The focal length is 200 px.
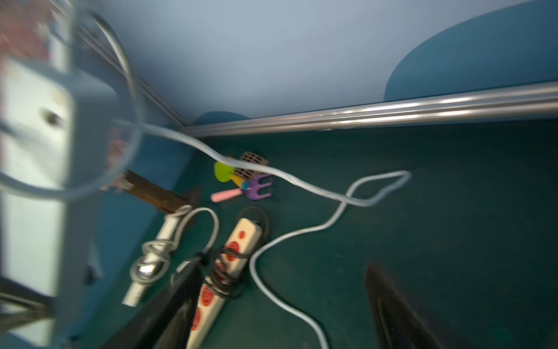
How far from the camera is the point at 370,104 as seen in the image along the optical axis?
0.409 m

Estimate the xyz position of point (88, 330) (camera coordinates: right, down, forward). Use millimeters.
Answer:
(-566, 460, 580)

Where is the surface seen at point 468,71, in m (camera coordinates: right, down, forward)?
(0.314, -0.142, 0.324)

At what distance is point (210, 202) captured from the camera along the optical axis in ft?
2.077

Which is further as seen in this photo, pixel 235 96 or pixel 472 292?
pixel 235 96

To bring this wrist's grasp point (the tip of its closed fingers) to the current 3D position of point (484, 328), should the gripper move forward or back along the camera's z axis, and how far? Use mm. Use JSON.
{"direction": "forward", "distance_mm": 150}

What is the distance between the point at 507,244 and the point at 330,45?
0.406 meters

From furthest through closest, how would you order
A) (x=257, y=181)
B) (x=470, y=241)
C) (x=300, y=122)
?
1. (x=257, y=181)
2. (x=300, y=122)
3. (x=470, y=241)

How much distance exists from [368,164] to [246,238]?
0.310 meters

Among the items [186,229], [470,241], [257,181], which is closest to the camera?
[470,241]

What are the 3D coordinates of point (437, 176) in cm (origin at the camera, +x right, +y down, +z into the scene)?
(29.3, 2.2, 36.2)

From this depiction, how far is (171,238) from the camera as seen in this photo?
0.567 metres

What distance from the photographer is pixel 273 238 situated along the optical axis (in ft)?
1.490

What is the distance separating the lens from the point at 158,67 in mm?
637

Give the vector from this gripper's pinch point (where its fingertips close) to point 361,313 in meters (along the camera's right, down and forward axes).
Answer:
(0.129, 0.170, 0.214)

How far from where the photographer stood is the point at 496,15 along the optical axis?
0.853 feet

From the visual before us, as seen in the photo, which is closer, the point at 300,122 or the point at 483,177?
the point at 483,177

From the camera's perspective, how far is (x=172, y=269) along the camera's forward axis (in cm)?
55.2

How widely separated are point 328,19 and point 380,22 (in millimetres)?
87

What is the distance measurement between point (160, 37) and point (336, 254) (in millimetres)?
668

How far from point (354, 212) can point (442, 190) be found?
0.502 feet

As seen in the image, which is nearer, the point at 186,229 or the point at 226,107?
the point at 186,229

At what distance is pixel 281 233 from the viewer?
0.451m

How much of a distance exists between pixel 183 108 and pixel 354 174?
0.679m

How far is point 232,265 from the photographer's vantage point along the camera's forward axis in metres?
0.412

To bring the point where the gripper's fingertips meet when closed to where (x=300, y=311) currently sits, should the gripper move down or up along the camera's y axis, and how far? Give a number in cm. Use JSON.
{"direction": "down", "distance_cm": 19.5}

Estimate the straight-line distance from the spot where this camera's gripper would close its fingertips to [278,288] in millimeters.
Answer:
344
